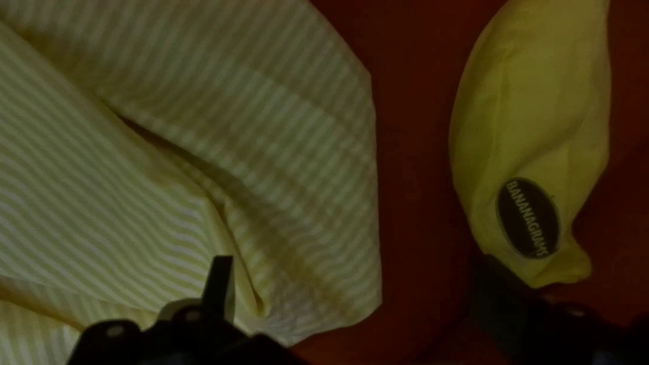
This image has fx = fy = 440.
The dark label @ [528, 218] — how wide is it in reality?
0.031 metres
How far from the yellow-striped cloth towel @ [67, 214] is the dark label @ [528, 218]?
0.263 metres
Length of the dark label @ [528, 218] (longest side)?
0.051 metres
